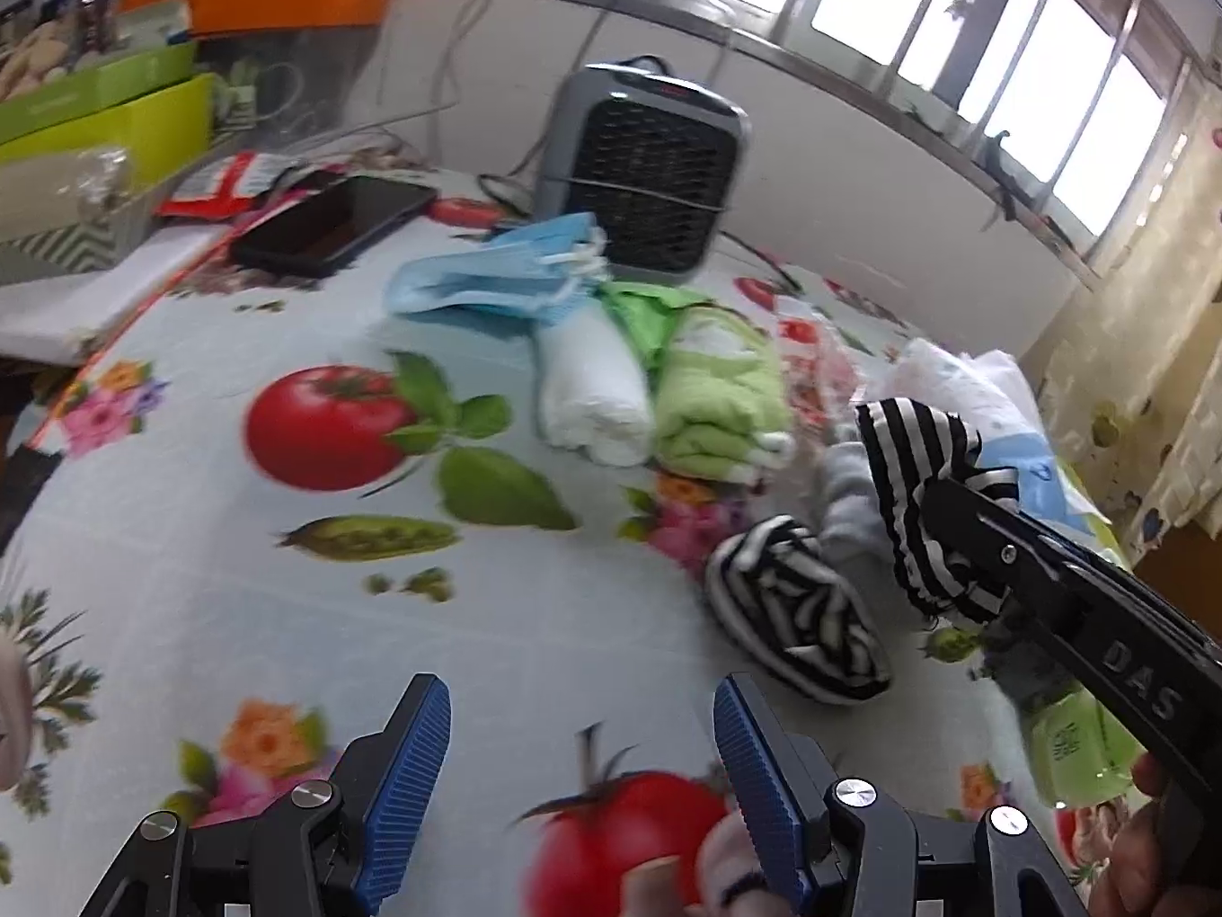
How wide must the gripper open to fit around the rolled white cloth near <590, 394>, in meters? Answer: 0.042 m
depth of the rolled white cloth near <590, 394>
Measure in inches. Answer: 7.5 in
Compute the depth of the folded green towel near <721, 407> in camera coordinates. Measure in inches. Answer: 7.4 in
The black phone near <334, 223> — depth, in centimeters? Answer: 26.8 cm
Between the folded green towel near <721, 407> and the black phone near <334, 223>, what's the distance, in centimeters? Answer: 25.5 cm
